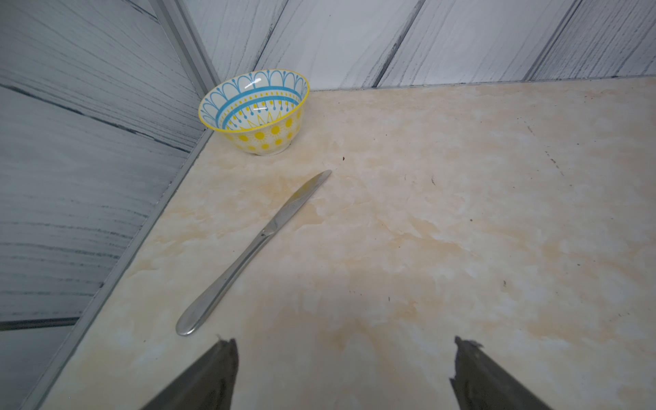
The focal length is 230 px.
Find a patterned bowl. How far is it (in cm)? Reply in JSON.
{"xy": [251, 107], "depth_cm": 29.6}
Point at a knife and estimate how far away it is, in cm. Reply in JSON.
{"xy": [203, 305], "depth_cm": 17.4}
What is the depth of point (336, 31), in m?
0.304
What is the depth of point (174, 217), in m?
0.230
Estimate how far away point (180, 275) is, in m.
0.192
